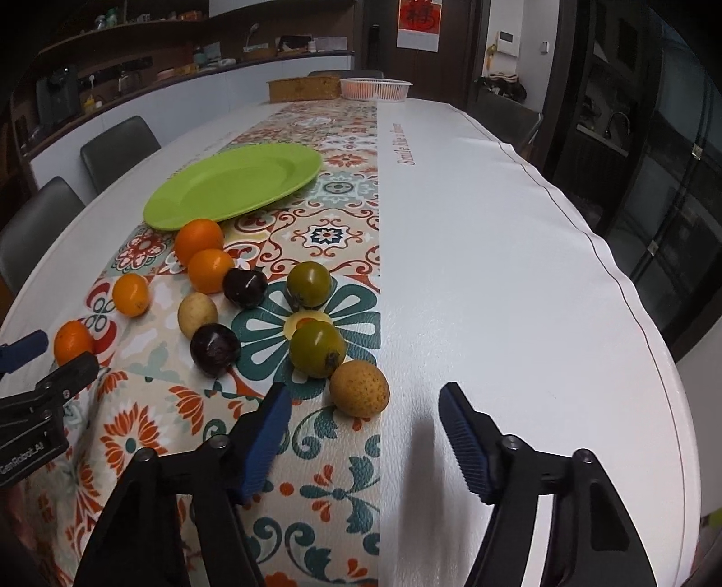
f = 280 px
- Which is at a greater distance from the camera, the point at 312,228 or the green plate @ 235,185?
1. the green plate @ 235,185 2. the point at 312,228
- 1
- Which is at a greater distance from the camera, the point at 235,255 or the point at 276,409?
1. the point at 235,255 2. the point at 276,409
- 1
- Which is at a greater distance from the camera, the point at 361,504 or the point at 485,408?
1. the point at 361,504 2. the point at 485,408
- 2
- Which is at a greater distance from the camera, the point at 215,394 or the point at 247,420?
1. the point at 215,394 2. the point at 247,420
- 1
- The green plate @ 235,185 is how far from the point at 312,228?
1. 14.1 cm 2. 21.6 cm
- 1
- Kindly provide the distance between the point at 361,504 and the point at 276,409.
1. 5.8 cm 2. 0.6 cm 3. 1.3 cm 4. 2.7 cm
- 1
